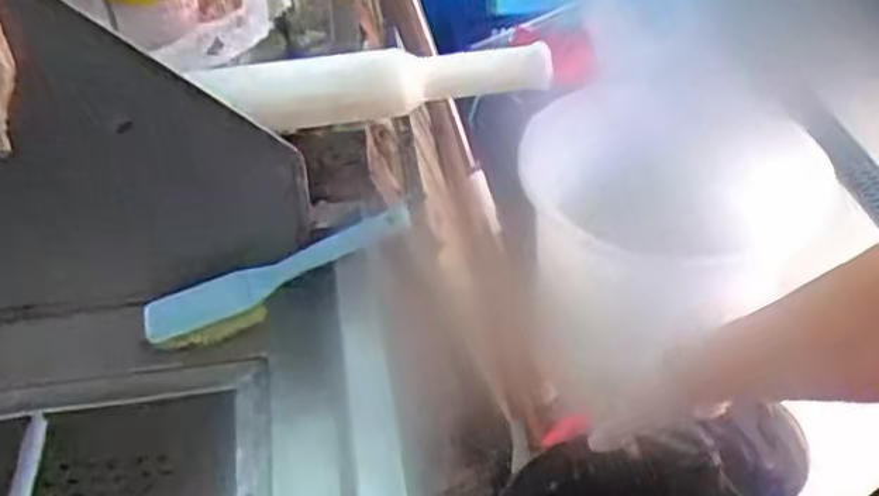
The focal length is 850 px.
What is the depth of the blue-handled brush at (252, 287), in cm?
68.2
